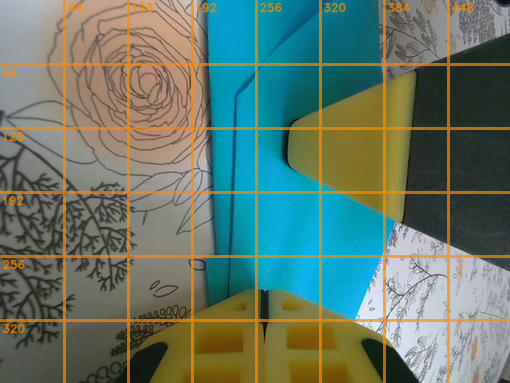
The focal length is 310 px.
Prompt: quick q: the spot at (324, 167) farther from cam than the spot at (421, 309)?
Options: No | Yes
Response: No

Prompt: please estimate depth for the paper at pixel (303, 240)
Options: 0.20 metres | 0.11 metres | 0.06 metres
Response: 0.11 metres

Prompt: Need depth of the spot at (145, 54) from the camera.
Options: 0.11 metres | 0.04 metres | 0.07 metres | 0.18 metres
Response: 0.07 metres

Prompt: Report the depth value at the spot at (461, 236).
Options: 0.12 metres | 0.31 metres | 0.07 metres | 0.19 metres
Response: 0.07 metres

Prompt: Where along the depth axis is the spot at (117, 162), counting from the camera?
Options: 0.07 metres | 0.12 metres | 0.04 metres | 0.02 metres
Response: 0.07 metres

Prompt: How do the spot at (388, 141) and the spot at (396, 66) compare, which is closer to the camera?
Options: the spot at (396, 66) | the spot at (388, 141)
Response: the spot at (388, 141)

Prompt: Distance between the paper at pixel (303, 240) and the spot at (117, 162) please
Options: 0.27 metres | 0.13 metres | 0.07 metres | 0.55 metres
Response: 0.07 metres

